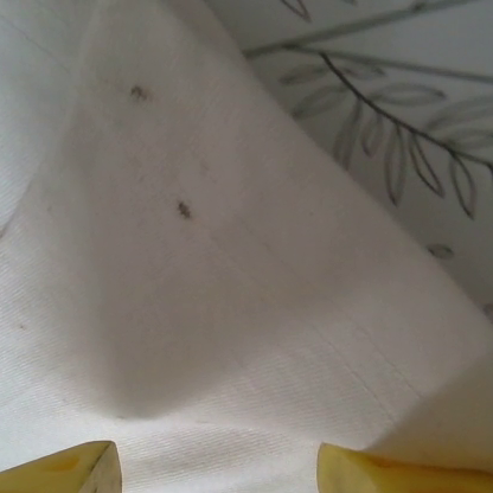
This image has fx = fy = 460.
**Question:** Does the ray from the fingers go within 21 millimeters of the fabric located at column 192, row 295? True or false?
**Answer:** False.

